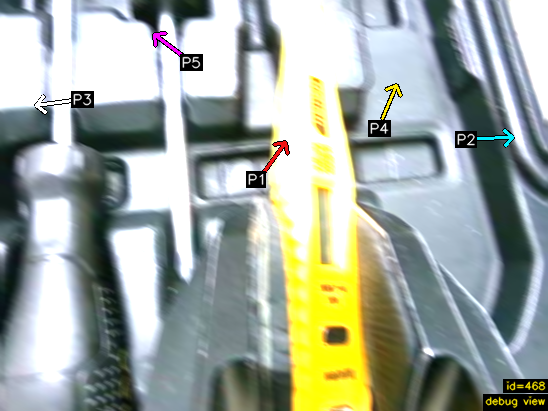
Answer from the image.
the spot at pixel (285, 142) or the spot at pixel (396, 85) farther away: the spot at pixel (396, 85)
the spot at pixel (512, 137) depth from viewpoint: 11cm
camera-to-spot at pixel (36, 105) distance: 10cm
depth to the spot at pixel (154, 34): 11cm
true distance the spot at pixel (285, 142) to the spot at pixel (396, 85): 5cm
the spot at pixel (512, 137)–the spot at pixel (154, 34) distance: 10cm
